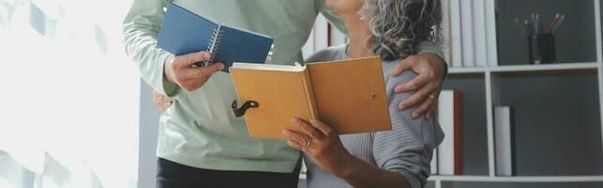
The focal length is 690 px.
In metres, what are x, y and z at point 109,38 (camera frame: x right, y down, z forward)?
(-0.58, -0.17, 2.07)

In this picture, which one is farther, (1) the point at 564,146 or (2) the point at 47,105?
(1) the point at 564,146

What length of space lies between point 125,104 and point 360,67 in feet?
3.98

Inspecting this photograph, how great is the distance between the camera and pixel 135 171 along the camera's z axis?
231 cm

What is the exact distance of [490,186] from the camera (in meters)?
2.75

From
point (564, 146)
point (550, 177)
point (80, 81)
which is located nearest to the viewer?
point (80, 81)

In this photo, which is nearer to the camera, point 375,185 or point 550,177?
point 375,185

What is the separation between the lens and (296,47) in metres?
1.68

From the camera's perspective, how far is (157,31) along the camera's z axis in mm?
1616

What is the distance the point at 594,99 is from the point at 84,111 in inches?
72.4

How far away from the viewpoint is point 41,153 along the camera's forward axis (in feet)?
5.74

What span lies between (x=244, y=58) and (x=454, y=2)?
129cm

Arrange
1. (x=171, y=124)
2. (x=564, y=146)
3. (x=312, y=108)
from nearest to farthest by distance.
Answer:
(x=312, y=108) < (x=171, y=124) < (x=564, y=146)

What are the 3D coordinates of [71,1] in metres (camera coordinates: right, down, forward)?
(-0.64, -0.26, 1.91)

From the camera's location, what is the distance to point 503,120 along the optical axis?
2.37 m

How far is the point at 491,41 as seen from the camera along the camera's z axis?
2355 mm

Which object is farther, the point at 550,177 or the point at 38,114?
the point at 550,177

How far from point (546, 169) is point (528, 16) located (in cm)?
60

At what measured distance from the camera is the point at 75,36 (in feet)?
6.24

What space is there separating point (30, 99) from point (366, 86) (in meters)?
0.95

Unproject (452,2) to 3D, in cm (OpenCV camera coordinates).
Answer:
(52, -31, 237)

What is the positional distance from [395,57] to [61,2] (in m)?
0.92

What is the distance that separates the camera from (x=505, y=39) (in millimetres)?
2750
